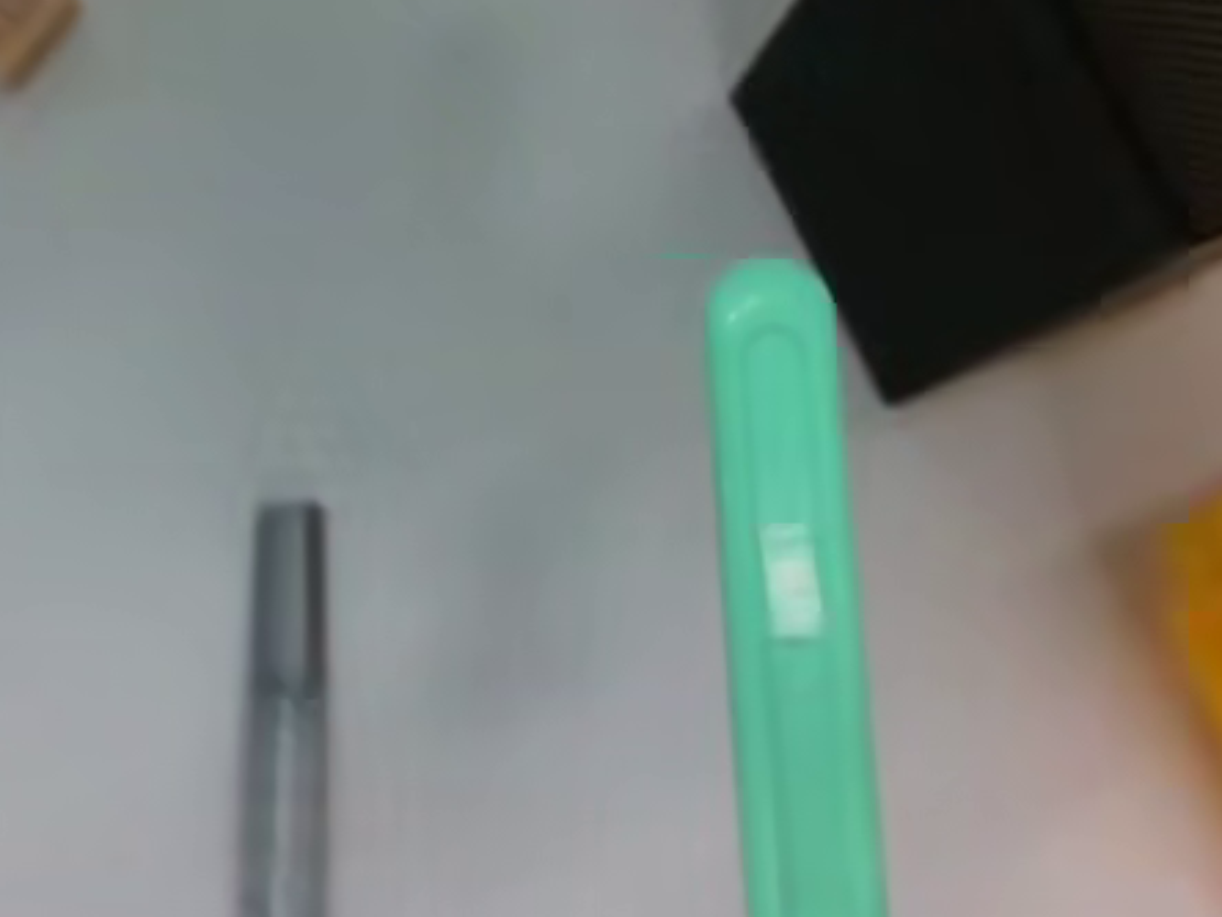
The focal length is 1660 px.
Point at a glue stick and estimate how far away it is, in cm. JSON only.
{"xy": [284, 731], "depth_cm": 29.3}
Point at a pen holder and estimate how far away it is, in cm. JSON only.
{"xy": [1058, 59], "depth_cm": 22.6}
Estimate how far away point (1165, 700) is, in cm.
31.4
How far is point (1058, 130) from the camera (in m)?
0.233
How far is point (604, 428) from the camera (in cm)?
31.7
